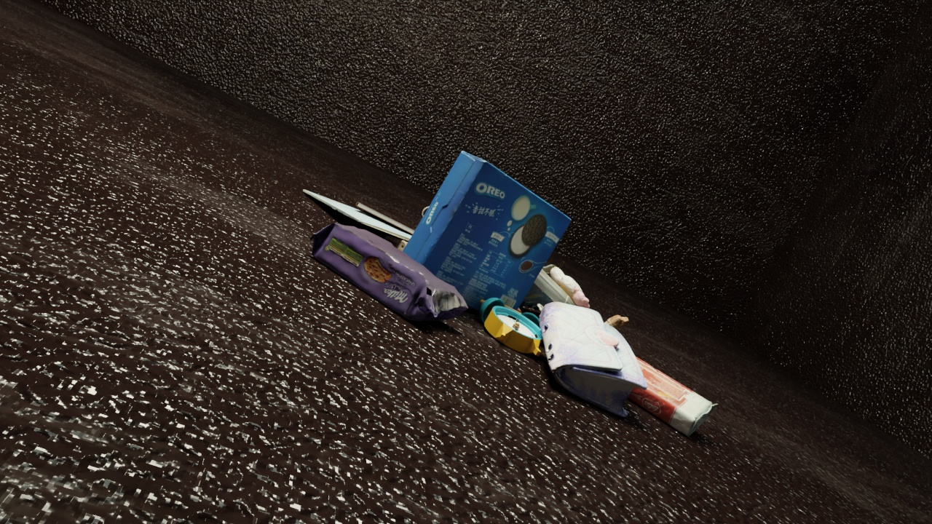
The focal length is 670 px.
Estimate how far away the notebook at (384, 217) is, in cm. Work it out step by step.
Endpoints: (356, 204), (413, 233)
Physical size ≈ 13.4 cm
Size in the image = √((413 − 356)² + (233 − 204)²) = 64 px
Depth = focal length × physical size ÷ size in the image = 670 × 13.4 ÷ 64 = 140.3 cm
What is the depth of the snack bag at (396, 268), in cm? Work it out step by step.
Endpoints: (321, 230), (453, 318)
Physical size ≈ 20.4 cm
Size in the image = √((453 − 321)² + (318 − 230)²) = 159 px
Depth = focal length × physical size ÷ size in the image = 670 × 20.4 ÷ 159 = 86.0 cm
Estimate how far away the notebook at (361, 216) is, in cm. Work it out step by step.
Endpoints: (303, 189), (409, 240)
Physical size ≈ 22.6 cm
Size in the image = √((409 − 303)² + (240 − 189)²) = 118 px
Depth = focal length × physical size ÷ size in the image = 670 × 22.6 ÷ 118 = 128.3 cm
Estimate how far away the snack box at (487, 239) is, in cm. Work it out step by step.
Endpoints: (536, 194), (467, 305)
Physical size ≈ 19.5 cm
Size in the image = √((536 − 467)² + (305 − 194)²) = 131 px
Depth = focal length × physical size ÷ size in the image = 670 × 19.5 ÷ 131 = 99.7 cm
